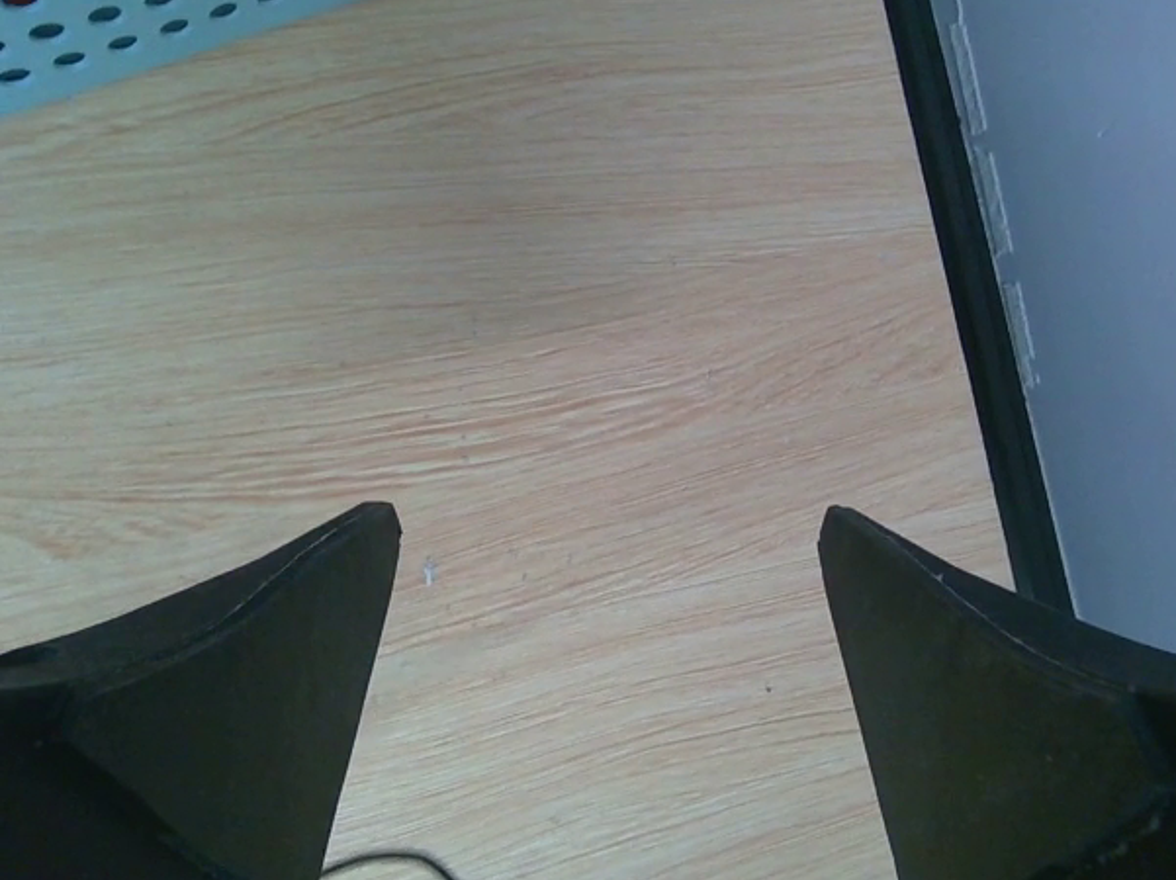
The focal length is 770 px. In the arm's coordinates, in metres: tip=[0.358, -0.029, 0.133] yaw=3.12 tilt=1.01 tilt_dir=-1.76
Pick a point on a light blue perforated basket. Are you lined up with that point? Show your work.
Light blue perforated basket: at (85, 20)
Spot straight below the gripper: (529, 522)
Error right in the picture ≈ -0.127 m
Error up in the picture ≈ 0.135 m
Picture right, in the arm's axes = (cos(yaw), sin(yaw)) = (cos(3.12), sin(3.12)) = (-1.000, 0.022)
Picture up, in the arm's axes = (-sin(yaw), cos(yaw)) = (-0.022, -1.000)
Move = error right × picture right + error up × picture up = -0.127 × (-1.000, 0.022) + 0.135 × (-0.022, -1.000) = (0.124, -0.138) m
Target = tip + move = (0.358, -0.029) + (0.124, -0.138) = (0.482, -0.167) m
Length of the move = √(0.124² + (-0.138)²) = 0.186 m
Lined up (within 0.02 m)? 0.186 ≥ 0.02, so no
